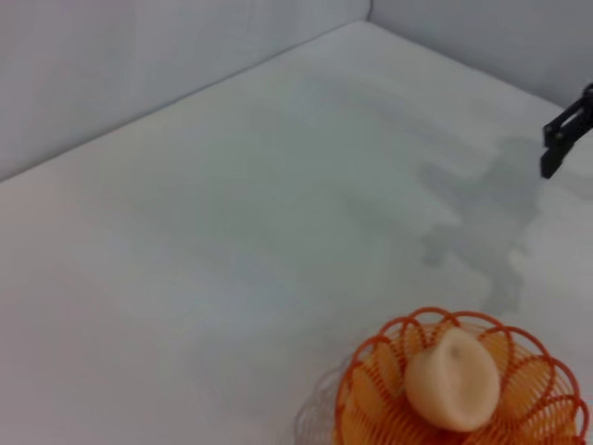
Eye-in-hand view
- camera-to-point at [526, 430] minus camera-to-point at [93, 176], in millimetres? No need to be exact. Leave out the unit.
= -122
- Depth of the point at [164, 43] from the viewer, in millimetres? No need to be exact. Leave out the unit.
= 557
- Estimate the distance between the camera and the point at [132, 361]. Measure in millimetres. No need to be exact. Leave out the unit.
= 361
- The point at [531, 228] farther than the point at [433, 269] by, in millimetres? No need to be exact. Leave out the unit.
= 82
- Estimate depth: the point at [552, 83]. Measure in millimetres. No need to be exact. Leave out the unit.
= 826
